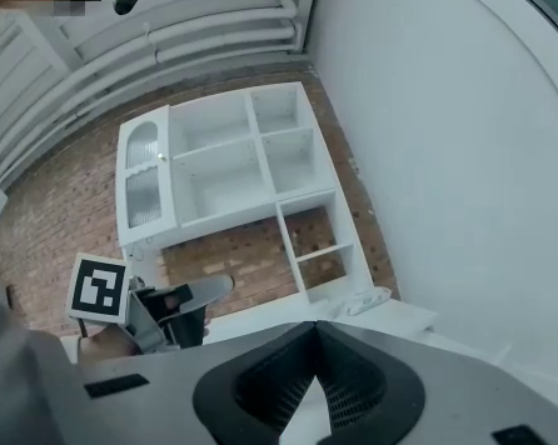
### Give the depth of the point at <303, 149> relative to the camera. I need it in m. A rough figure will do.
1.03 meters.

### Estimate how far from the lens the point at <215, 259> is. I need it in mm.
1028 millimeters.

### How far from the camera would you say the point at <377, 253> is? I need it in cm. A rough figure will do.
103 centimeters.

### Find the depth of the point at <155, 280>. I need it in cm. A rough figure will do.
89 centimeters.

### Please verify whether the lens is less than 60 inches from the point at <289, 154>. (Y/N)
Y.

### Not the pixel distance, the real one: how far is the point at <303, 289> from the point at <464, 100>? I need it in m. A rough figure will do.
0.89 meters.

